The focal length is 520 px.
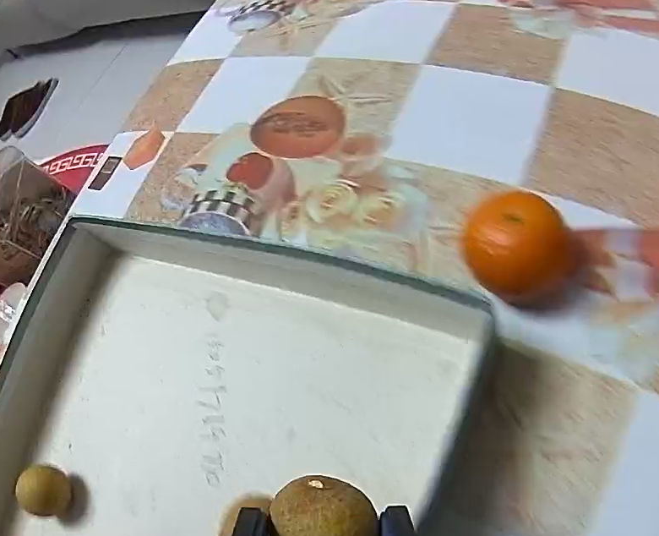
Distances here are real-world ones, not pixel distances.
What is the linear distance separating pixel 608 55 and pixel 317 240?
17.5cm

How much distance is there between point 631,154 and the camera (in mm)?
192

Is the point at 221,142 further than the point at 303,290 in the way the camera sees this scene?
Yes

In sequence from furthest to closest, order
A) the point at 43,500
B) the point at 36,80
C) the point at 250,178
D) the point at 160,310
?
the point at 36,80 → the point at 250,178 → the point at 160,310 → the point at 43,500

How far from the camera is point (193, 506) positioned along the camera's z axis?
7.12 inches

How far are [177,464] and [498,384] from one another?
12.8cm

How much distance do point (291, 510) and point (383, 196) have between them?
0.487ft

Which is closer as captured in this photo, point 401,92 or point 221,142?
point 401,92

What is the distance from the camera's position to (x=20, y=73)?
1.986 metres

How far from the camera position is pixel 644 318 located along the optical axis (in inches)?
6.33

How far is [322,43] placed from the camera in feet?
0.945

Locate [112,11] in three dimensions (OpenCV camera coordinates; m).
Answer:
(-0.620, -0.805, 1.329)

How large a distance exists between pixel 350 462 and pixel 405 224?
3.84 inches

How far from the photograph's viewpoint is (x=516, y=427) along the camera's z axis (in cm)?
16.0

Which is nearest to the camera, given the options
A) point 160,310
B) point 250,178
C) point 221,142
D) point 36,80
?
point 160,310

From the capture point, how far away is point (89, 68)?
64.43 inches

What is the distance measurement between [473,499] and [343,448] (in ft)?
0.160

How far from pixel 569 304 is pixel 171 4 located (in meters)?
1.348

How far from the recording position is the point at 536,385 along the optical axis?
0.164 metres

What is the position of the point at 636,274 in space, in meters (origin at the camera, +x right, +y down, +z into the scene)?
(0.113, -0.004, 0.169)

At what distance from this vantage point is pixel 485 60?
0.241 metres

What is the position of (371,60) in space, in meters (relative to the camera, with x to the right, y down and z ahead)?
(0.022, -0.114, 0.267)

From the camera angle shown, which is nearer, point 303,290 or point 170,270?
point 303,290
